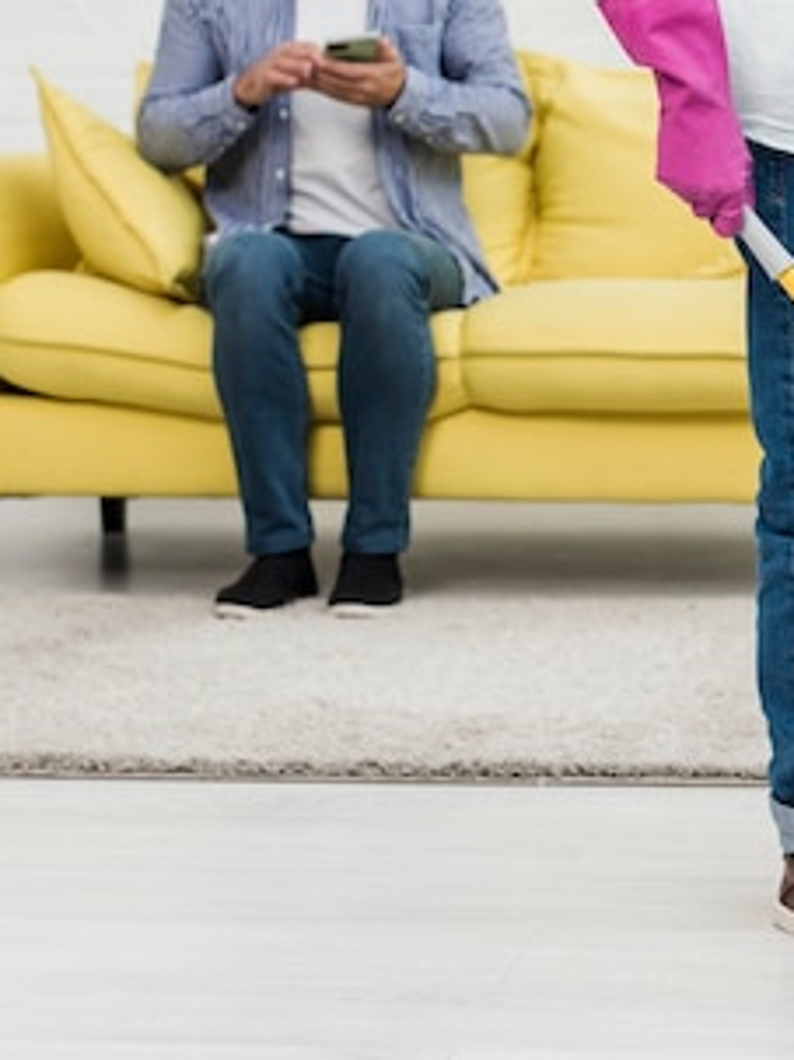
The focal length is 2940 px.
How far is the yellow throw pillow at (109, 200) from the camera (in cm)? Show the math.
Endpoints: (32, 71), (195, 301)
Physical size ≈ 38.5 cm
Size in pixels = √((195 − 32)² + (301 − 71)²) = 282 px
Depth = focal length × physical size / size in pixels = 2940 × 38.5 / 282 = 401.4 cm
